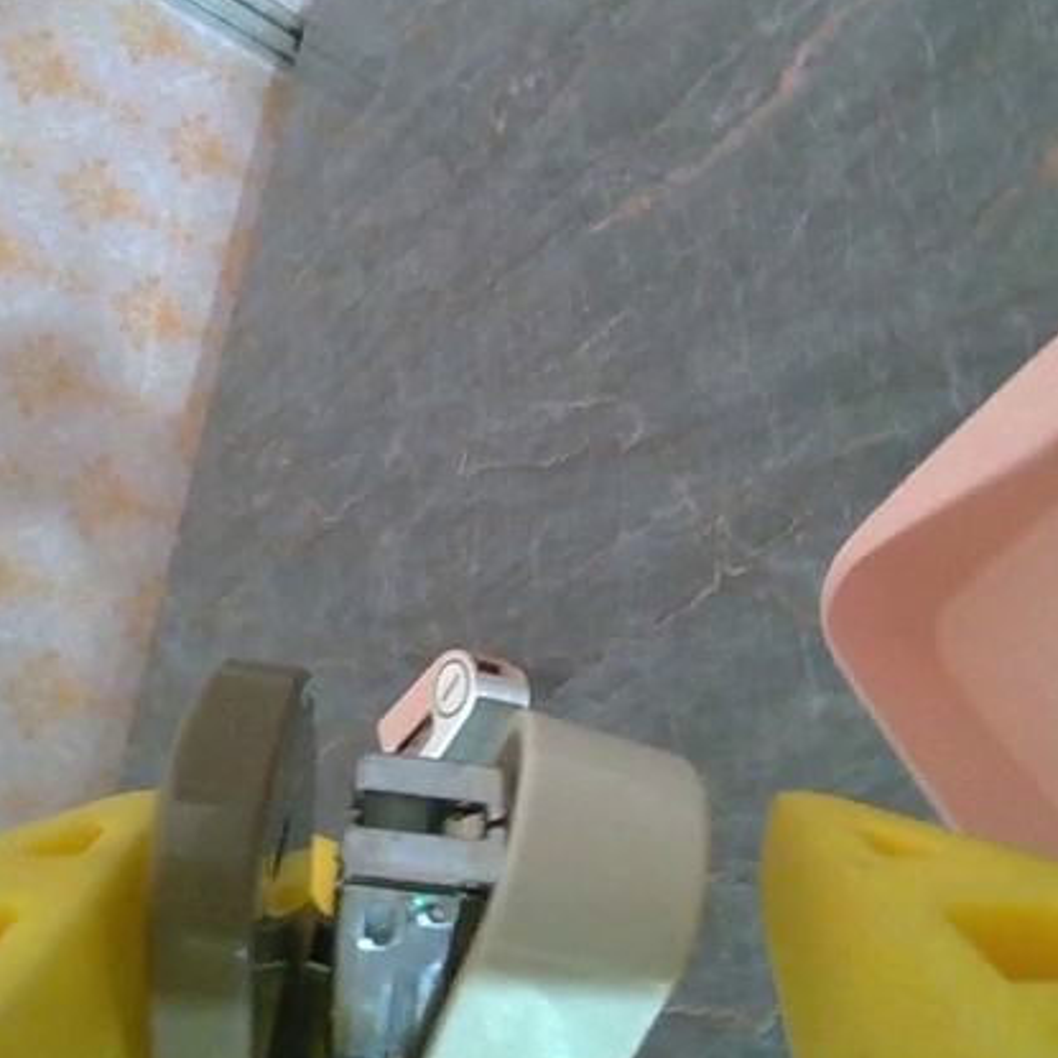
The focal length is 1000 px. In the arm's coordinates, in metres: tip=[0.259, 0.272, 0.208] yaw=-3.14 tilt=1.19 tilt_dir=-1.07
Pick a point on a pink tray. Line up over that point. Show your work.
Pink tray: pixel (1008, 608)
Where the gripper would land: (480, 840)
Error right in the picture ≈ -0.017 m, ignoring height (the point only appears right of the landing spot because of the viewpoint)
Error up in the picture ≈ 0.072 m
Picture right, in the arm's axes = (cos(yaw), sin(yaw)) = (cos(-3.14), sin(-3.14)) = (-1.000, -0.002)
Picture up, in the arm's axes = (-sin(yaw), cos(yaw)) = (0.002, -1.000)
Move = error right × picture right + error up × picture up = -0.017 × (-1.000, -0.002) + 0.072 × (0.002, -1.000) = (0.017, -0.072) m
Goal = tip + move = (0.259, 0.272) + (0.017, -0.072) = (0.276, 0.200) m
Length of the move = √(0.017² + (-0.072)²) = 0.074 m
Already lined up (within 0.02 m)? 0.074 ≥ 0.02, so no
